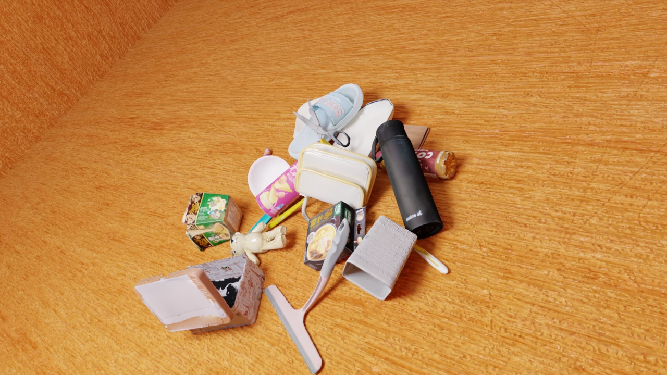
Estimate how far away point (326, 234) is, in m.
0.945
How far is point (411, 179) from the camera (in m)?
0.903
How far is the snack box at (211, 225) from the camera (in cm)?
117.9
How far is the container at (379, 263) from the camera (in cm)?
85.4
